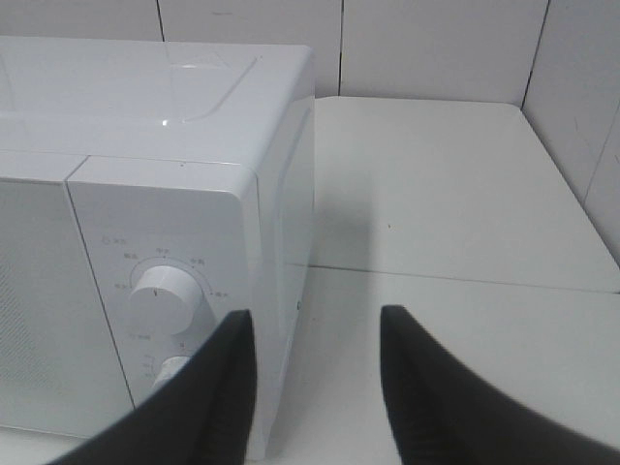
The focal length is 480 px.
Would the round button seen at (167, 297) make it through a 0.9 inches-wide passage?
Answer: nope
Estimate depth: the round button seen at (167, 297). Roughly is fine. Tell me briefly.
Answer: The depth is 10 inches.
